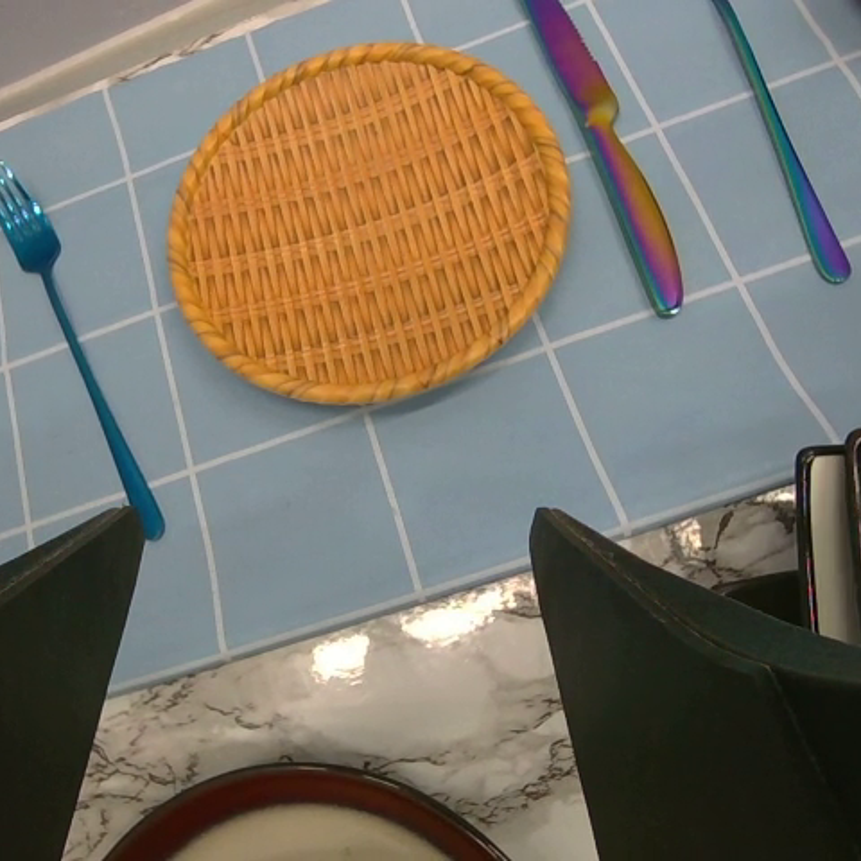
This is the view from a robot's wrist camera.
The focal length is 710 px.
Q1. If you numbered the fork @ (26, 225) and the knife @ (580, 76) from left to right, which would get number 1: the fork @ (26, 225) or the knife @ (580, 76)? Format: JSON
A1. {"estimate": "the fork"}

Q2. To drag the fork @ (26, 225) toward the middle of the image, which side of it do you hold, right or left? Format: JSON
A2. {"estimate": "right"}

